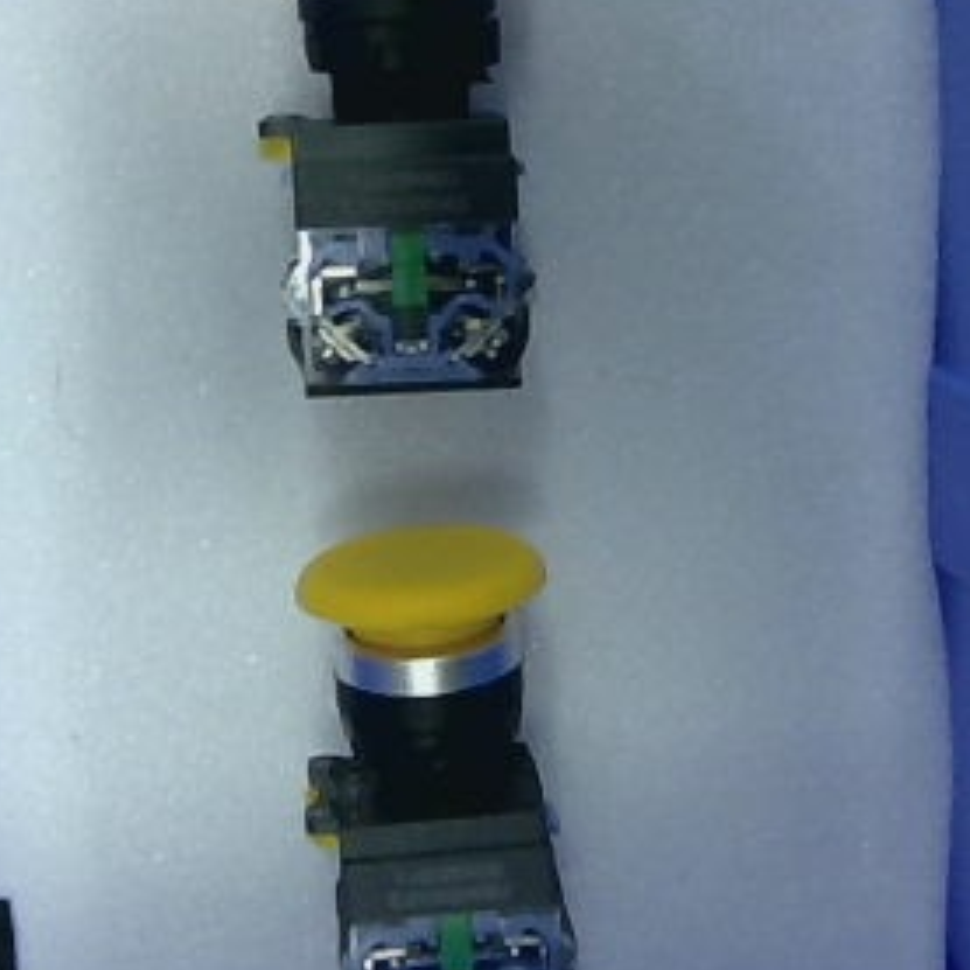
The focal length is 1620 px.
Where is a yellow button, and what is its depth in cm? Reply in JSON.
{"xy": [404, 590], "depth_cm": 24.7}
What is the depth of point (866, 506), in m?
0.27
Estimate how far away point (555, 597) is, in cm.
27.3
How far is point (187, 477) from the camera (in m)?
0.27
